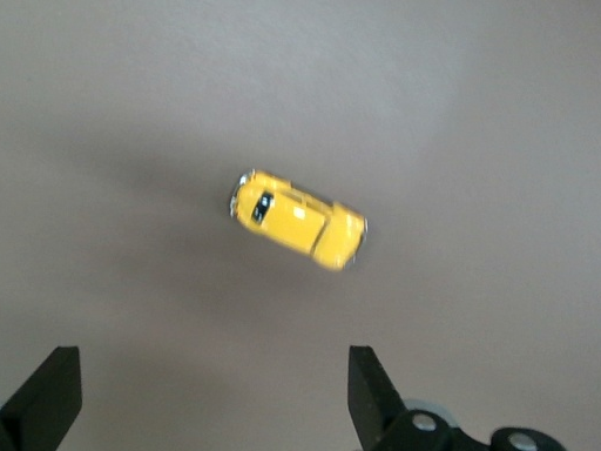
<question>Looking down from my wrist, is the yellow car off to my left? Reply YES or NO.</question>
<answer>NO</answer>
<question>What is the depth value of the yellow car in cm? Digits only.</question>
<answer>35.2</answer>
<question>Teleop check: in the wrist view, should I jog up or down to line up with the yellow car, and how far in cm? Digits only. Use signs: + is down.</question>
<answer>-0.9</answer>
